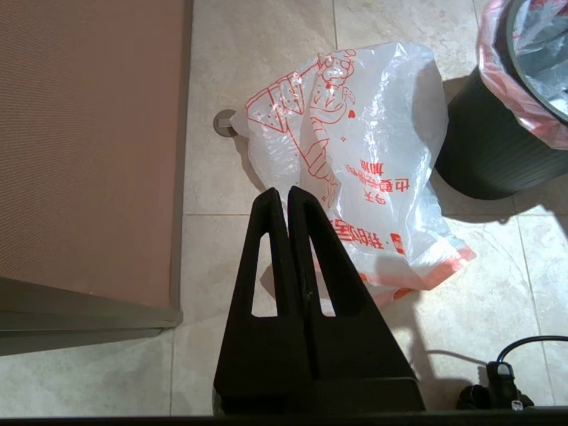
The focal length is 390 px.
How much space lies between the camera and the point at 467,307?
0.687 m

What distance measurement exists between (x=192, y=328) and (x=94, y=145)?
1.233ft

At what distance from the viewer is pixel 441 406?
0.646m

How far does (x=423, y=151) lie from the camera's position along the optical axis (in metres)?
0.652

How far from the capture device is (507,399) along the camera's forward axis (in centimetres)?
43.9

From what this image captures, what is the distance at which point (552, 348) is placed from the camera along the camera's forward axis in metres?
0.685

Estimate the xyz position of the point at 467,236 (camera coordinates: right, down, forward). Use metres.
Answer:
(0.326, 0.042, 0.723)

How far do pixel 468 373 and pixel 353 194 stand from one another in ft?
1.185

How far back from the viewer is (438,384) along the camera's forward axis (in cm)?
64.8

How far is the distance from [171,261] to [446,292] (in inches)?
18.47

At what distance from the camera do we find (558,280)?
28.20 inches

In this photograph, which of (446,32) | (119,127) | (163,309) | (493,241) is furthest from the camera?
(446,32)

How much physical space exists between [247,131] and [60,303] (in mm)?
512

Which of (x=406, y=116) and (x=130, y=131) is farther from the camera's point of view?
(x=406, y=116)

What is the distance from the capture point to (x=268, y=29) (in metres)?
0.845

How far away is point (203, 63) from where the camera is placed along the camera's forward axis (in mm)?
795

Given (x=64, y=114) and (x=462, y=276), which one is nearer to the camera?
(x=64, y=114)

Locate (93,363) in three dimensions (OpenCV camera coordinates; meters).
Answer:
(-0.308, 0.244, 0.595)

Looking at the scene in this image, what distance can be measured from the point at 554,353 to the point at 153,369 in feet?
2.176

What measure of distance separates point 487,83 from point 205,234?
0.472m

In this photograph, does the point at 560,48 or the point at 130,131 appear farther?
the point at 560,48

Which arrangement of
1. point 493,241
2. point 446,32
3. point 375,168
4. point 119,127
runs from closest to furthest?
point 119,127
point 375,168
point 493,241
point 446,32

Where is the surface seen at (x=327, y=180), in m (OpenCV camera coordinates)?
(0.060, -0.047, 0.560)
